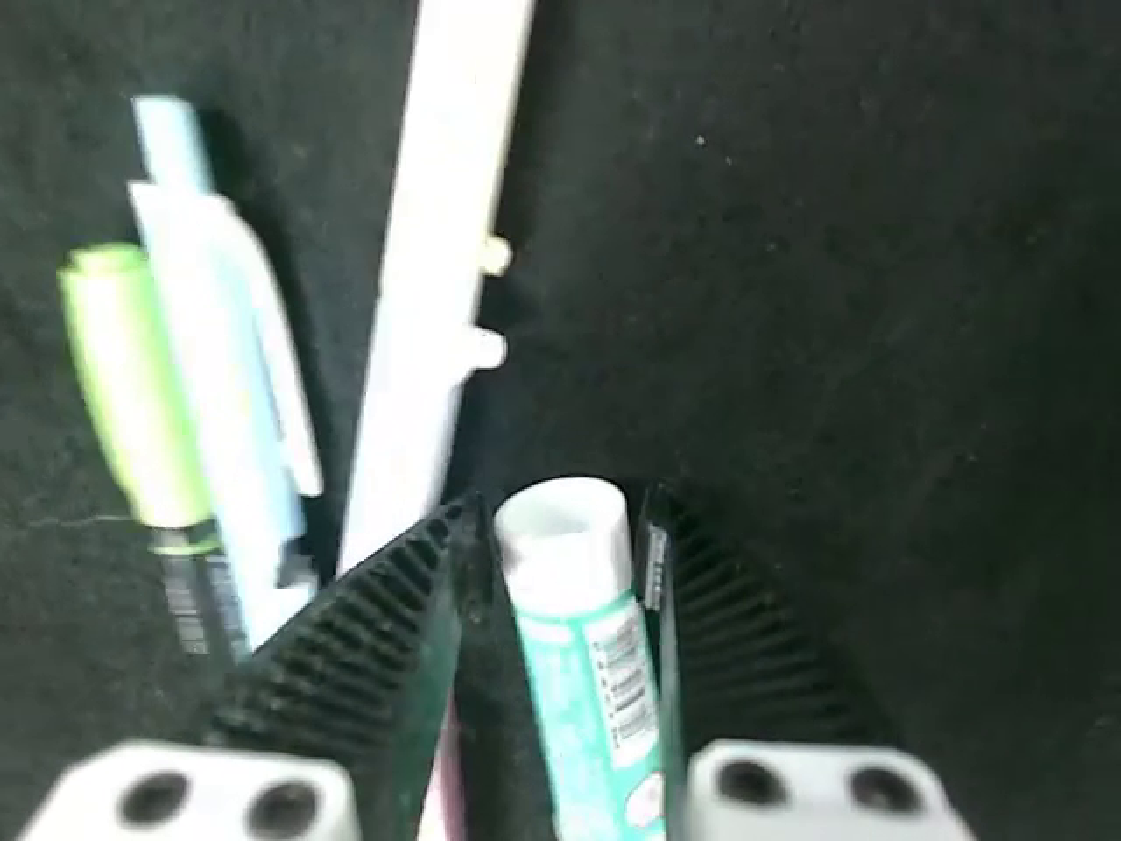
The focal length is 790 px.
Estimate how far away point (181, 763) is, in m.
0.076
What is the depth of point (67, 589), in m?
0.139
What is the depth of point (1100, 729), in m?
0.140
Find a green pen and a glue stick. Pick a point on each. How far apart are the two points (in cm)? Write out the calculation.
Green pen: pixel (111, 305), depth ≈ 10.7 cm
Glue stick: pixel (563, 530), depth ≈ 11.5 cm
Difference in the image plane ≈ 6.8 cm
Depth difference = 11.5 − 10.7 = 0.8 cm
Distance = √(difference in the image plane² + depth difference²) = √(6.8² + 0.8²) = 6.8 cm
